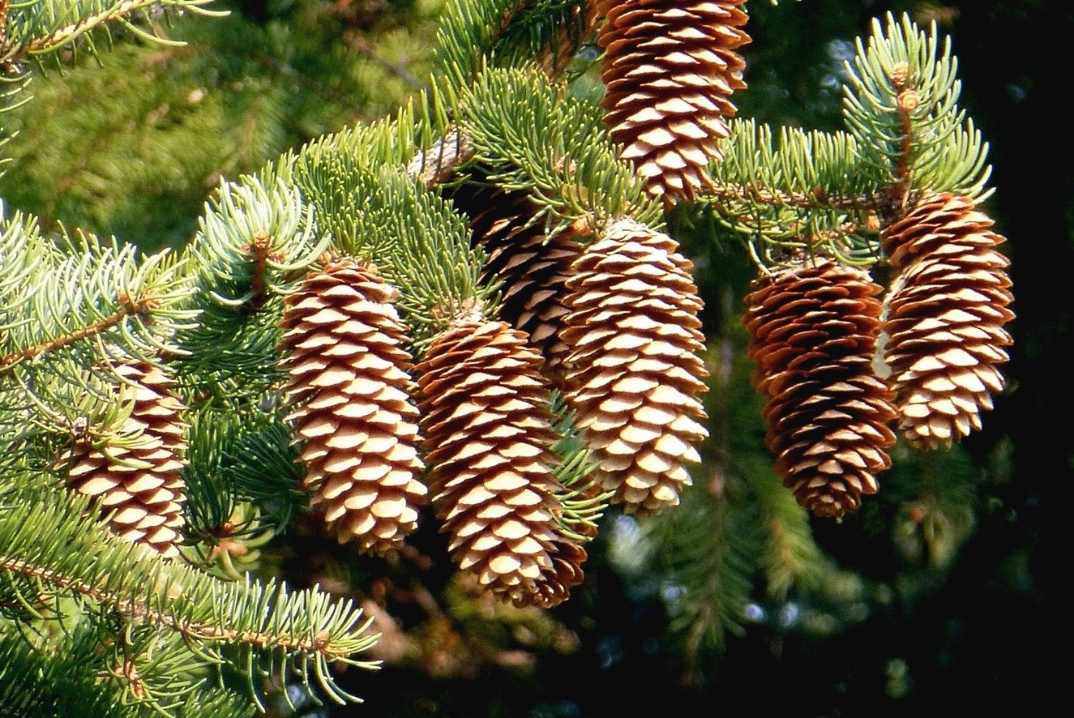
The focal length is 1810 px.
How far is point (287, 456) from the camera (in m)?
0.735
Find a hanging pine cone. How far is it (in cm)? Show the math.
Location: (636, 363)
Edge pixels: (625, 219), (647, 513)
Apparent size = √((647 − 625)² + (513 − 219)²) = 295 px
True size ≈ 10.8 cm
Depth = focal length × true size ÷ apparent size = 1810 × 10.8 ÷ 295 = 66.3 cm
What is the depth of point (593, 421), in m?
0.655
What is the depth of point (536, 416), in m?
0.687
